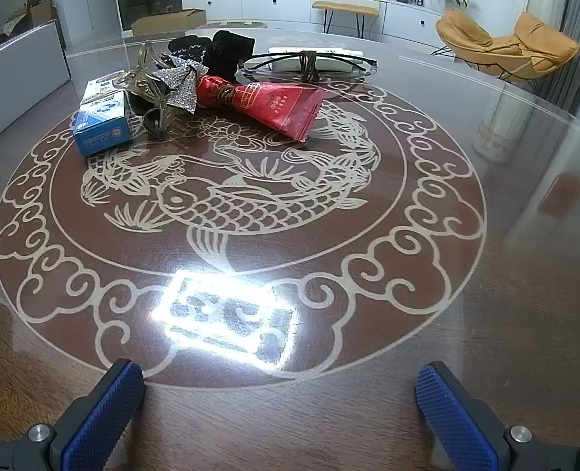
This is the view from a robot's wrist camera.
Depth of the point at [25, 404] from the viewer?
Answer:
Approximately 8.9cm.
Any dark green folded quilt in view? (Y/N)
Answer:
N
